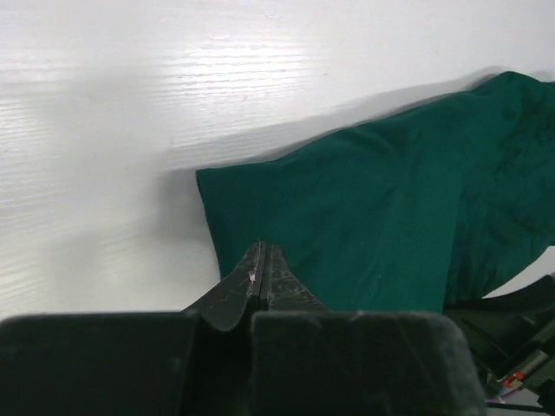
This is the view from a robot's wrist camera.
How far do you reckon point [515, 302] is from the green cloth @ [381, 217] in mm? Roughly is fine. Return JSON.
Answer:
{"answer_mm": 170}
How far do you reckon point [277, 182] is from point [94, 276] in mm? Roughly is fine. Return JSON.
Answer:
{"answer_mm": 126}
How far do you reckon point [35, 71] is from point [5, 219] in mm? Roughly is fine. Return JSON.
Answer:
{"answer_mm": 78}
